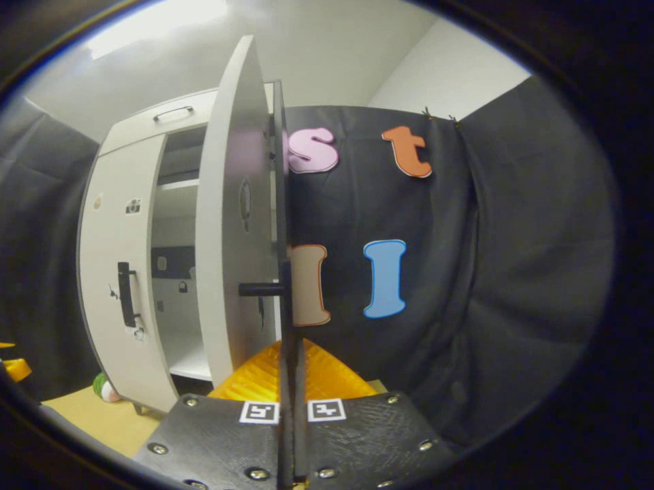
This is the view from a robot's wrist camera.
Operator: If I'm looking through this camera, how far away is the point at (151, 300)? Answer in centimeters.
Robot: 21.4cm
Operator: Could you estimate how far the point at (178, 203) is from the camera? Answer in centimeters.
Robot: 32.2cm
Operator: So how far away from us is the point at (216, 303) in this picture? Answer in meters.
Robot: 0.083m
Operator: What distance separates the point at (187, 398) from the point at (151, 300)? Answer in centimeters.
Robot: 24.4cm
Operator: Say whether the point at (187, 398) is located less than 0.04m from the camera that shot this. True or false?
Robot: false
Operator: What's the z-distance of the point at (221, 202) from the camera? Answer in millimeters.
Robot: 85mm
